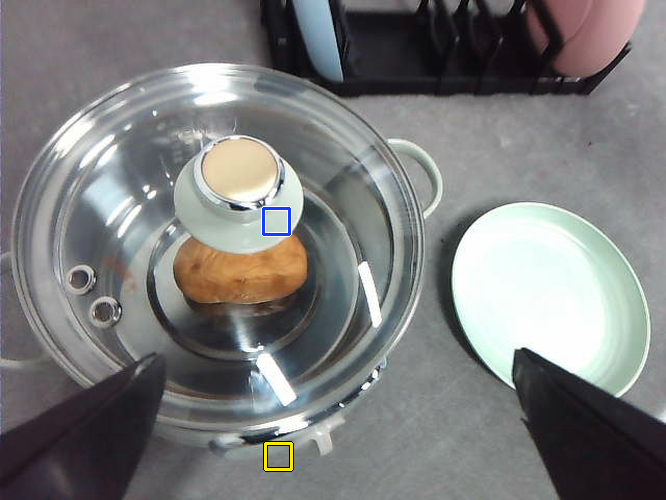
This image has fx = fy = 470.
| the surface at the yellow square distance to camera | 15in. |
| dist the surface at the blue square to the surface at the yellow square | 8in. |
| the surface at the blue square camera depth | 10in. |
